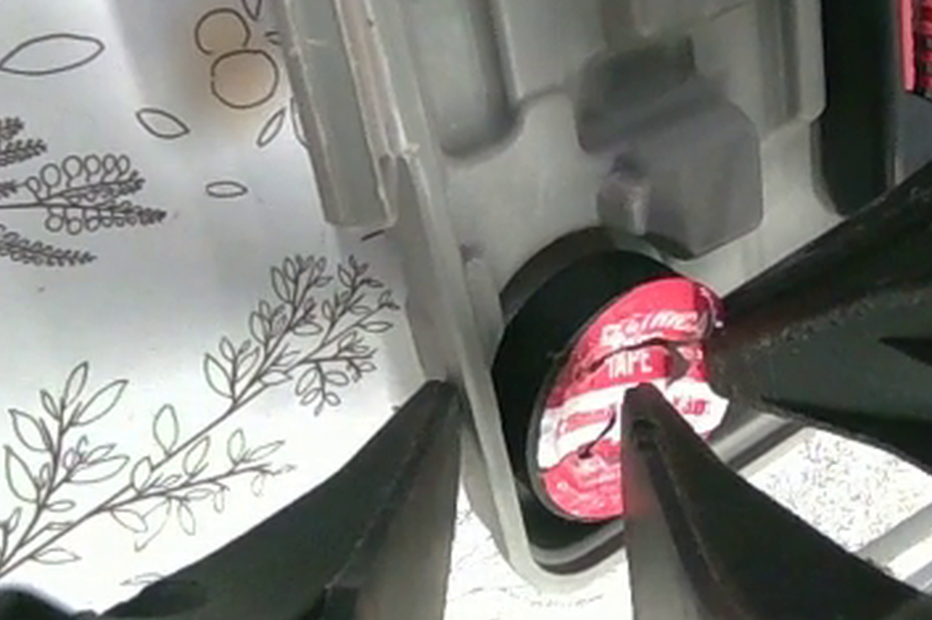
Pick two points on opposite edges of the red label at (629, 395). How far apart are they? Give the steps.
Real size: about 4.0 cm
Edge pixels: (541, 474), (717, 318)
Size in the image = sqrt((717 - 541)^2 + (474 - 318)^2) = 235 px
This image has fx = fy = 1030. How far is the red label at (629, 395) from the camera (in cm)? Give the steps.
Distance from the camera = focal length * real size / size in the image = 1030 * 4.0 / 235 = 17.5 cm
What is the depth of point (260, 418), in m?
0.150
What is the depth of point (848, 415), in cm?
16.4
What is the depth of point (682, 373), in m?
0.173
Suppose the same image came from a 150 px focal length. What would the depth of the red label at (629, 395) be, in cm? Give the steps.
Distance from the camera = focal length * real size / size in the image = 150 * 4.0 / 235 = 2.6 cm
